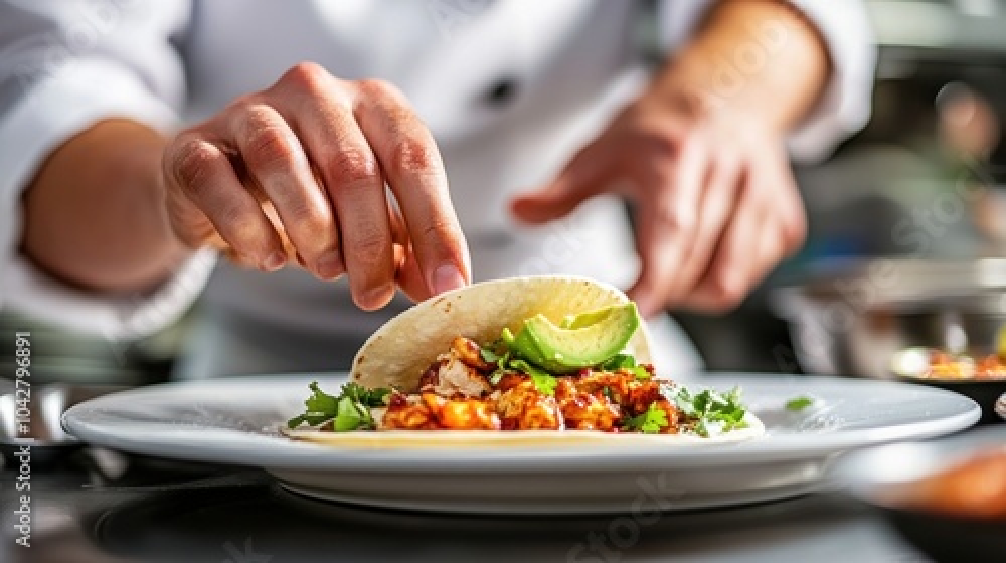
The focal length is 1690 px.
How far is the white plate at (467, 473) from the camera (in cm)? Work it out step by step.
Edge pixels: (63, 421), (980, 421)
Real size ≈ 22.3 cm
Size in the image = 980 - 63 = 917 px
Distance = focal length · real size / size in the image = 1690 · 22.3 / 917 = 41.1 cm
